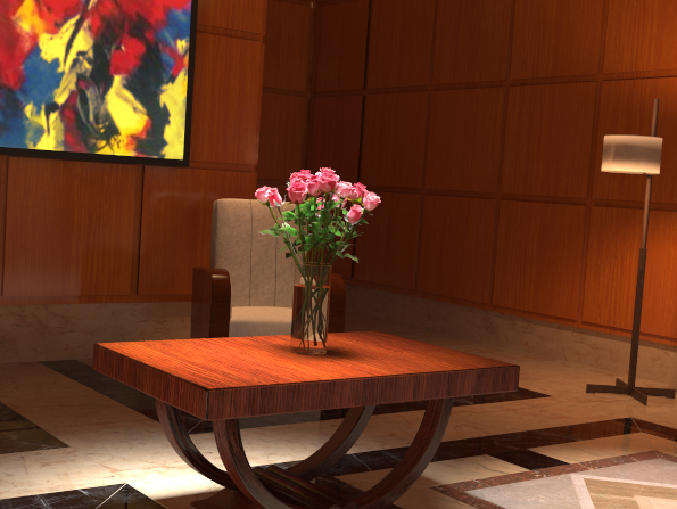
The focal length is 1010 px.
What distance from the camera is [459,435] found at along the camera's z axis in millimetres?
4530

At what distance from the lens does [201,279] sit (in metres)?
5.39

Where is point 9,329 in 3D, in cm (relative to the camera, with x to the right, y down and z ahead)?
(-179, 41, 541)

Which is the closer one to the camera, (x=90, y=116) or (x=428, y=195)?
(x=90, y=116)

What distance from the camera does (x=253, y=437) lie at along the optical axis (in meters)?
4.22

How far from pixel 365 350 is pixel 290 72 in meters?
5.91

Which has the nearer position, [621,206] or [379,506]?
[379,506]

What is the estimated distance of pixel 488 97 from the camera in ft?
24.1

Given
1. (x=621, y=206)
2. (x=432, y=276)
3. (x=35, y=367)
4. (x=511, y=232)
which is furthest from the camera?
(x=432, y=276)

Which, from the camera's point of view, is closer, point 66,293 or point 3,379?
point 3,379

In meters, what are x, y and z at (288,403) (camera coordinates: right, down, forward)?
(-0.14, 0.41, 2.74)

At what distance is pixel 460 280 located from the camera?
24.8 ft

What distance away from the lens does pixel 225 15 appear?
6.01m

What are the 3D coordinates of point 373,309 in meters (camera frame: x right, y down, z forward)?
(0.29, 0.46, 8.44)

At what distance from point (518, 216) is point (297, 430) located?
128 inches

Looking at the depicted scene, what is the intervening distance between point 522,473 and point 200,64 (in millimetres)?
3171

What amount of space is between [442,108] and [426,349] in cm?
450

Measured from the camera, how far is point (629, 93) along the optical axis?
6400 mm

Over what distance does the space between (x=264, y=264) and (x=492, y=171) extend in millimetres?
2353

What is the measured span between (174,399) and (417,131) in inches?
217

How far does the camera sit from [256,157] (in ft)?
20.6

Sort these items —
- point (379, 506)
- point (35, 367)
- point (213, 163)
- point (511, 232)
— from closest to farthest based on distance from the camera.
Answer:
1. point (379, 506)
2. point (35, 367)
3. point (213, 163)
4. point (511, 232)

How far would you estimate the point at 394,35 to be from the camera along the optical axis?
8191 mm
